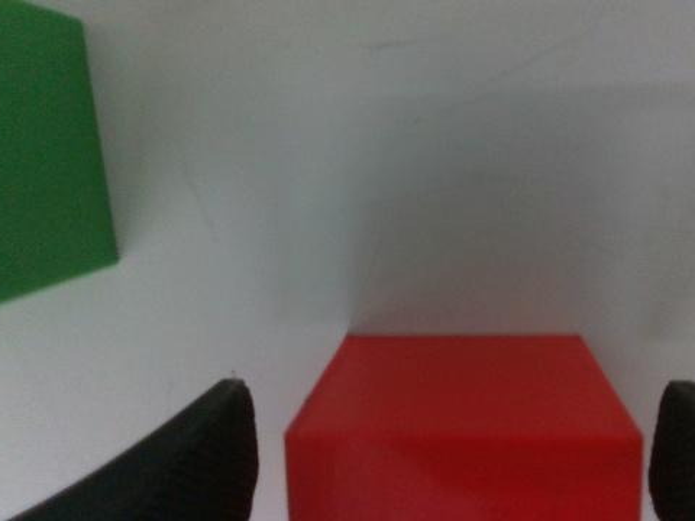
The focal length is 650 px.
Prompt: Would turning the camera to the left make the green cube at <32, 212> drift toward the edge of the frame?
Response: no

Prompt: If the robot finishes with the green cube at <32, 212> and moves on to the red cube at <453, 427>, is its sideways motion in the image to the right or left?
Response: right

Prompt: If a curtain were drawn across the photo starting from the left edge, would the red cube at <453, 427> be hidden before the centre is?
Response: no

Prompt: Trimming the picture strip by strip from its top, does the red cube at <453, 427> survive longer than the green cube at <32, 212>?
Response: yes

